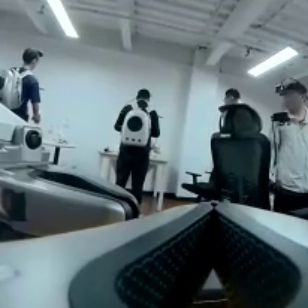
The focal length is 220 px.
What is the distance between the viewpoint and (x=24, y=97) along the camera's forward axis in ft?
7.899

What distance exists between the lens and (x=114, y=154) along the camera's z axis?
3.624m

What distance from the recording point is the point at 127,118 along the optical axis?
2.666 meters

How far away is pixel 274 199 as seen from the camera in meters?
1.660

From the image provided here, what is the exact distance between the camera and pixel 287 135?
1515mm

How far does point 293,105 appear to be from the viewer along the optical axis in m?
1.482

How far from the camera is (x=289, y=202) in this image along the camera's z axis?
1.550 m

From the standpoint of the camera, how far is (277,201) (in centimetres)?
164.2

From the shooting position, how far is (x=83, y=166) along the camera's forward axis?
4.267 metres
